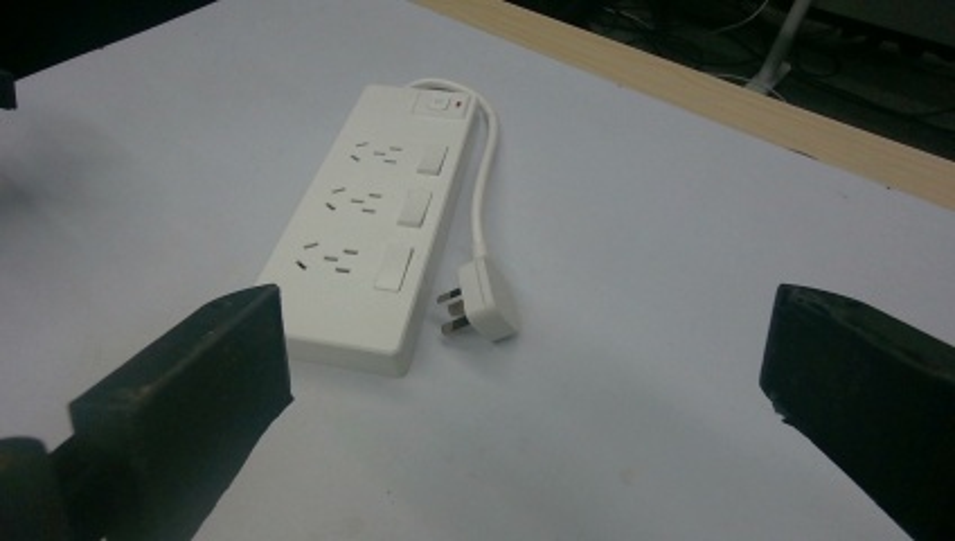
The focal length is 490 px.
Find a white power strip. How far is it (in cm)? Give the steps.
Location: (359, 240)
Edges: (302, 201), (443, 242)
Size in the image = √((443 − 302)² + (242 − 201)²) = 147 px
True size ≈ 9.0 cm
Distance from the camera = focal length × true size ÷ size in the image = 490 × 9.0 ÷ 147 = 30.0 cm
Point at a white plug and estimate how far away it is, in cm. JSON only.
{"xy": [483, 307], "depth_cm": 23.5}
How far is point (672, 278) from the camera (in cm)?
28.3
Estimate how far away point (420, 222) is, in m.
0.28
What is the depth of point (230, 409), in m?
0.07
